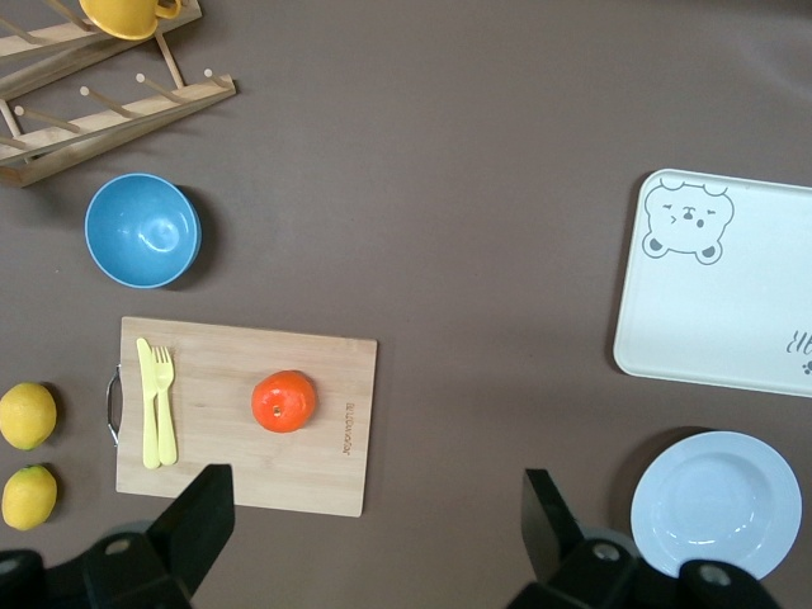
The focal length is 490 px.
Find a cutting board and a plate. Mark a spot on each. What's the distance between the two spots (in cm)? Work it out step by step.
Cutting board: at (311, 468), depth ≈ 64.8 cm
Plate: at (714, 305), depth ≈ 63.3 cm
Offset in the image plane ≈ 56.8 cm
Depth offset = 64.8 - 63.3 = 1.5 cm
Straight-line distance = sqrt(offset in the image plane^2 + depth offset^2) = sqrt(56.8^2 + 1.5^2) = 56.8 cm
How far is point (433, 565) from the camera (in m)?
0.670
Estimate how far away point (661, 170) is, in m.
0.620
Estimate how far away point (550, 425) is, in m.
0.652
